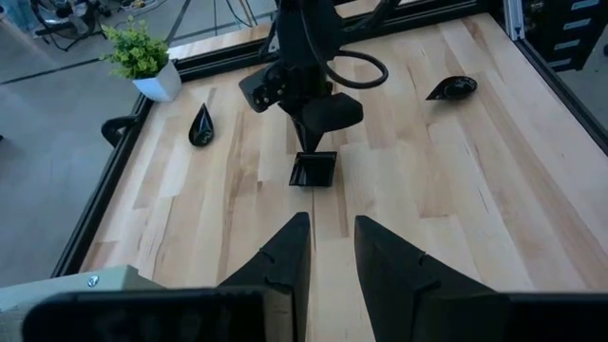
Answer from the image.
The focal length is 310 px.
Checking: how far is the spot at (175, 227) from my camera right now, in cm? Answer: 45.9cm
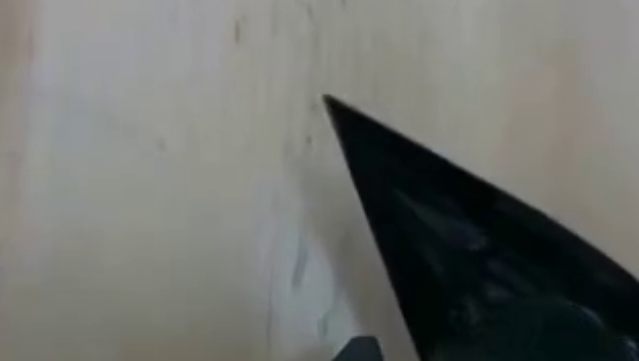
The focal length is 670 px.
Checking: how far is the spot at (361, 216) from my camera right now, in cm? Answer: 13.0cm
